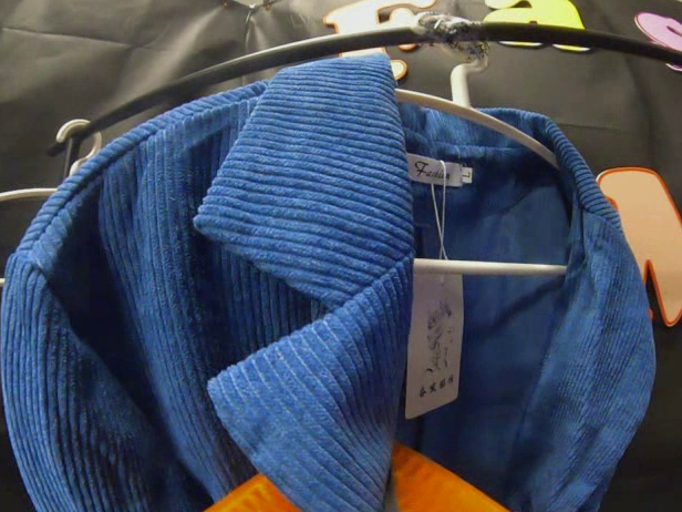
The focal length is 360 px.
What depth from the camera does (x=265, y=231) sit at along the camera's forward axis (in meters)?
0.094

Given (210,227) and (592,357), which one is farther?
(592,357)

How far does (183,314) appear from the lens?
0.344ft

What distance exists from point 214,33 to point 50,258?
94.6 centimetres

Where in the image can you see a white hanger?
(487, 266)

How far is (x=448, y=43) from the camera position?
17.2 cm

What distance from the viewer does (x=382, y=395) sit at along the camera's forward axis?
3.67 inches

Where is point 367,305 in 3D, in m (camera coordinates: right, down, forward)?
(0.007, 0.015, 0.092)

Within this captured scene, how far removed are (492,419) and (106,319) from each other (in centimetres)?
23.1

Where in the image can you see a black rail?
(600,42)

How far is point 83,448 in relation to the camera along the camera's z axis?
0.246ft

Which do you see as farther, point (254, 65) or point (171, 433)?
point (254, 65)

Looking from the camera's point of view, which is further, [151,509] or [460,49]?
[460,49]

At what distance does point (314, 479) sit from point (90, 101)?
70.0 centimetres

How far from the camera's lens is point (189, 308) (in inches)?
4.17

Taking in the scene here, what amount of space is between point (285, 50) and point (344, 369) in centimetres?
23.4

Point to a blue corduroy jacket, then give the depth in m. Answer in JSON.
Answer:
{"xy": [267, 318], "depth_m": 0.112}

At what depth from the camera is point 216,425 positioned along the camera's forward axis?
107mm

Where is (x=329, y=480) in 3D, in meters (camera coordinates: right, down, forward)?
(-0.004, 0.065, 0.073)

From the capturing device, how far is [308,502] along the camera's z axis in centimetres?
7.0
